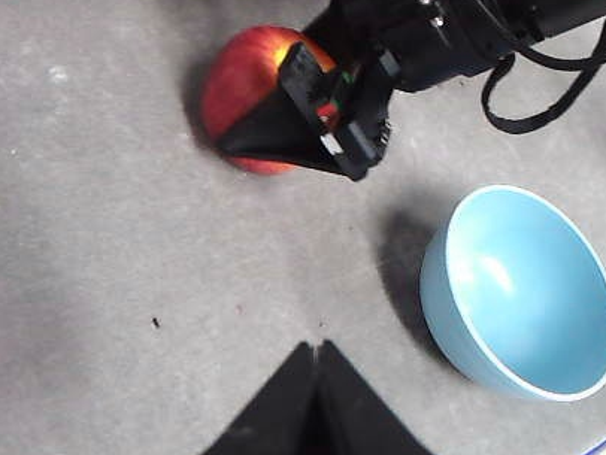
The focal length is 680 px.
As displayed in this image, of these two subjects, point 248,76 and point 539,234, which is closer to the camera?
point 248,76

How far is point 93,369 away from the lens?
0.300 meters

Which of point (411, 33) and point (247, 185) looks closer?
point (411, 33)

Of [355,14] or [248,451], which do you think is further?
[355,14]

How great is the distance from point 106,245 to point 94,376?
6.1cm

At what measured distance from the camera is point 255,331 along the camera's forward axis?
34.3 cm

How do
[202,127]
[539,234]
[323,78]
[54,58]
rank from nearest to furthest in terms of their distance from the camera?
[323,78] → [54,58] → [202,127] → [539,234]

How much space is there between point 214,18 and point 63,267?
187mm

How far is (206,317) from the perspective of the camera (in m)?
0.334

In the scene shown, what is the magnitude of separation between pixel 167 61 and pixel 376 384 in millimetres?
214

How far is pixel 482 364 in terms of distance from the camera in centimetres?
34.2

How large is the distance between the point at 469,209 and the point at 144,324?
18.9cm

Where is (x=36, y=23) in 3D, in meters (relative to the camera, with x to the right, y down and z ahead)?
(-0.139, -0.107, 0.355)

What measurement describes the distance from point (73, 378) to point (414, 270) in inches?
8.08

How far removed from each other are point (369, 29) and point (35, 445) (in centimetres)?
23.3

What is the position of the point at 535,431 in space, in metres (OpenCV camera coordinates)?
(0.137, 0.120, 0.404)

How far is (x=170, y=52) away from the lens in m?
0.388

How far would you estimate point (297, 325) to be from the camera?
1.168ft

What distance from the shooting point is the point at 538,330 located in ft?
1.354

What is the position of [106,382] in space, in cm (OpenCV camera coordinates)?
(-8.5, 6.7, 30.1)

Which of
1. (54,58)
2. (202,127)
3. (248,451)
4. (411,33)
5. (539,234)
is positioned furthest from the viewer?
(539,234)

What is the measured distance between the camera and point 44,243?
0.311 metres

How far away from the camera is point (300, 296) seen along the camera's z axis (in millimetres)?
364
